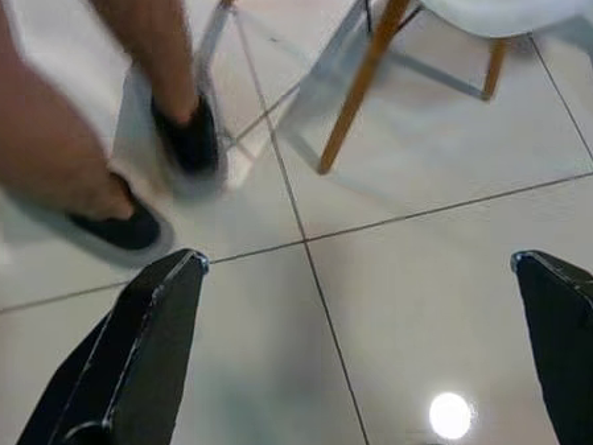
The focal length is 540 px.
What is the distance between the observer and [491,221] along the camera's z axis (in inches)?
36.03

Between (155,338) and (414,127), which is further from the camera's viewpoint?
(414,127)

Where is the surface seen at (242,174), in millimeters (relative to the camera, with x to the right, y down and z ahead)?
(-86, -77, 864)

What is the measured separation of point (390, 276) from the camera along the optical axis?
0.85 m

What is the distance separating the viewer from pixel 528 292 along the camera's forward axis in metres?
0.11

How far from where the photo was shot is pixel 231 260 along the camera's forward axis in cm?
80.8

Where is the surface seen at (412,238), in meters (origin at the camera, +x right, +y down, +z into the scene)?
(0.189, 0.025, 0.875)

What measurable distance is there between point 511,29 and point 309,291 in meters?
0.46

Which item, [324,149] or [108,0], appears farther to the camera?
[324,149]

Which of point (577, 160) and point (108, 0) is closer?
point (108, 0)

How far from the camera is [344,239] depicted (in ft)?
2.79

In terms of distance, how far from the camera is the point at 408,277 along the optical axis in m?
0.85

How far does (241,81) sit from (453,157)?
1.301 feet

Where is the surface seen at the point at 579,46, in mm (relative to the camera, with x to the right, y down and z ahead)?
(609, -379, 1114)

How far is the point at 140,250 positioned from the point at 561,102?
0.86m

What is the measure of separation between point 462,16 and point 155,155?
51.1 centimetres

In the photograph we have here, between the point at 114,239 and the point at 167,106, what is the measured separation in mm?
195

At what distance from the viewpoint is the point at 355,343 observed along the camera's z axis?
0.80 m

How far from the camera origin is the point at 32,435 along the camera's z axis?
0.07 meters

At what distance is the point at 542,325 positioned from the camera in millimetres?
100

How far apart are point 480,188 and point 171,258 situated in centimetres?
90.1

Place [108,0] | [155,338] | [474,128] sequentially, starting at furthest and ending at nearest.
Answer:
[474,128]
[108,0]
[155,338]

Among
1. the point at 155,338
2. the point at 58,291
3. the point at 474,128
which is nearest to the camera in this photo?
the point at 155,338
